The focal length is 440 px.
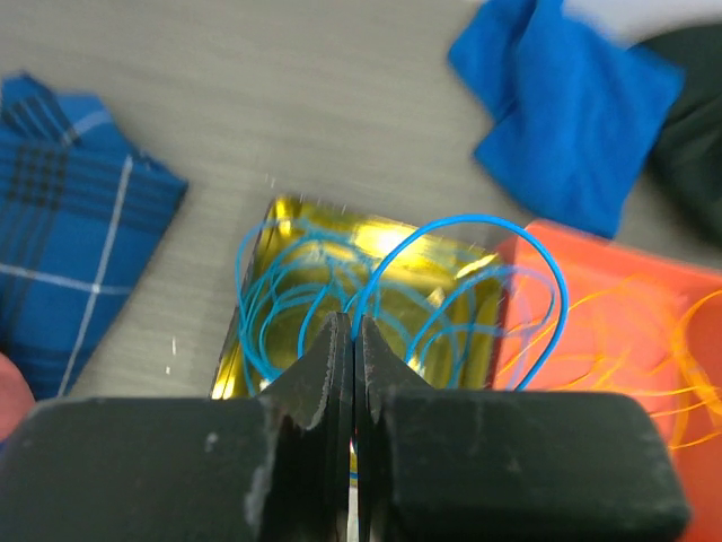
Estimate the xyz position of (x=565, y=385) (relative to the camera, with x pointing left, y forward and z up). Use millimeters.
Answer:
(-162, 350, -89)

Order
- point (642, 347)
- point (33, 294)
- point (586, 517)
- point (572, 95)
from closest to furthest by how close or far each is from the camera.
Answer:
point (586, 517)
point (33, 294)
point (572, 95)
point (642, 347)

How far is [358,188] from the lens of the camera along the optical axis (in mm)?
361

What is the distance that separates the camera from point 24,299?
0.28 m

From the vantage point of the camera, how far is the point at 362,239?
1.114ft

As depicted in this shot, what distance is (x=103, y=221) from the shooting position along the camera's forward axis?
290mm

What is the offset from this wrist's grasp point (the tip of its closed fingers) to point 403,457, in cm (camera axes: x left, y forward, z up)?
(-0.6, -11.6, 0.4)

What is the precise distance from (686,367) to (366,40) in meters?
0.39

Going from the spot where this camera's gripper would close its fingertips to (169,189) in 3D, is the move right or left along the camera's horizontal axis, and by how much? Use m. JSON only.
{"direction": "left", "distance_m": 0.133}

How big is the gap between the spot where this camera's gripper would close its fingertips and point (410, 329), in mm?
197

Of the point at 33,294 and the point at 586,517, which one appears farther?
the point at 33,294

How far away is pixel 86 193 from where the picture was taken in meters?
0.29

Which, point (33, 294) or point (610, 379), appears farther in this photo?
point (610, 379)

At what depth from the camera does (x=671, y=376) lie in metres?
0.36

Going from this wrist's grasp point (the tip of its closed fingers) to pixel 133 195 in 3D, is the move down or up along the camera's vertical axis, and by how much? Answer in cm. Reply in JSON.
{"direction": "up", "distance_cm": 7.1}

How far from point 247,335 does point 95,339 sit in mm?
102

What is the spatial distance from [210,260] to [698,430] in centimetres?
39.3

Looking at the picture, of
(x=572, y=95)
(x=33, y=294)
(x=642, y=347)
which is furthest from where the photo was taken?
(x=642, y=347)

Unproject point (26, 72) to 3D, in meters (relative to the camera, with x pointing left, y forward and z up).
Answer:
(0.245, 0.321, 0.147)

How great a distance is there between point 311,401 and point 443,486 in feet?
0.17

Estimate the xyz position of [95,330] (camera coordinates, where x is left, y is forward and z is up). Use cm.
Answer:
(18.2, 29.9, -3.9)

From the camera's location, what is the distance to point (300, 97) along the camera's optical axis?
36.9 cm

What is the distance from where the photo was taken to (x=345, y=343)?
11.5 centimetres

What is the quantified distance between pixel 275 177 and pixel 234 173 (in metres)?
0.03

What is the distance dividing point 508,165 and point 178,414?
366mm

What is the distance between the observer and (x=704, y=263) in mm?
384

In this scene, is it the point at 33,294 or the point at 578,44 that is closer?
the point at 33,294
